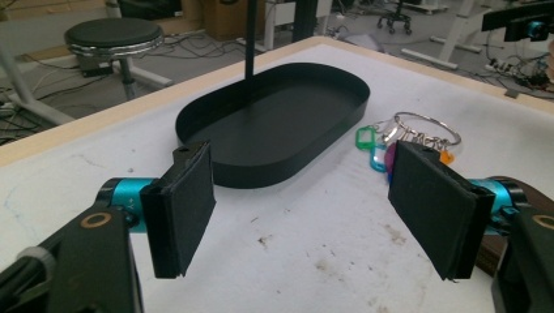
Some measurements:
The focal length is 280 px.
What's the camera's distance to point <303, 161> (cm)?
I'd say 30.0 centimeters.
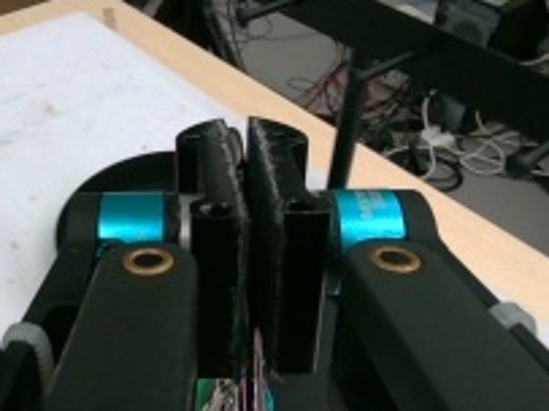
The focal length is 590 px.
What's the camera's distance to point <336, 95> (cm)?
I'd say 178.5 centimeters.
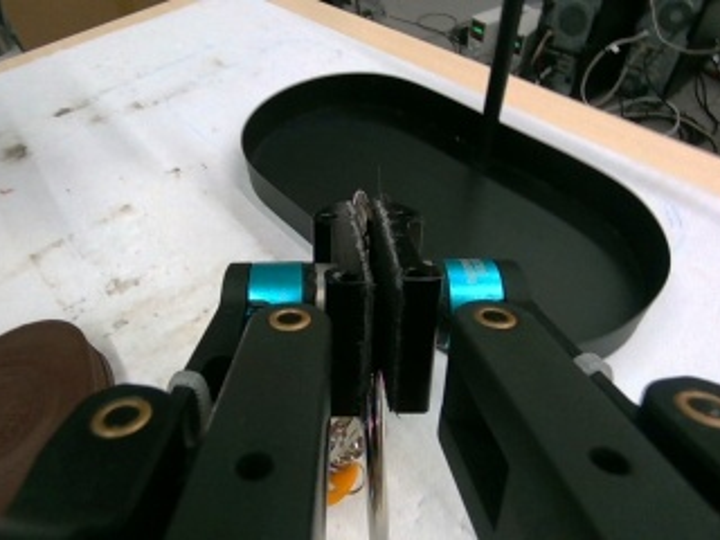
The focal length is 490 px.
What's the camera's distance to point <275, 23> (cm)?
I'd say 55.1 centimeters.
